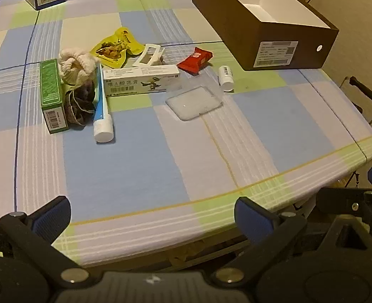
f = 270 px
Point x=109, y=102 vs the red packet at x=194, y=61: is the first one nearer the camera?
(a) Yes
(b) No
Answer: a
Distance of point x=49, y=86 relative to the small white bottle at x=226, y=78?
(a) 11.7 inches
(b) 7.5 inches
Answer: a
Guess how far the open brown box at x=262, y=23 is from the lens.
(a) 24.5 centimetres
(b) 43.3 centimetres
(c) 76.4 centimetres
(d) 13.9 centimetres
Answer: b
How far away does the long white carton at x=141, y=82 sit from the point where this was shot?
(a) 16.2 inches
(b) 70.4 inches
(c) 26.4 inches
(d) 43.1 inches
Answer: a
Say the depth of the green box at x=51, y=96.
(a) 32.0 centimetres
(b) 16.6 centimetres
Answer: a
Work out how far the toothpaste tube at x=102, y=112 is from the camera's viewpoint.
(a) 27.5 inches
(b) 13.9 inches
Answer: b
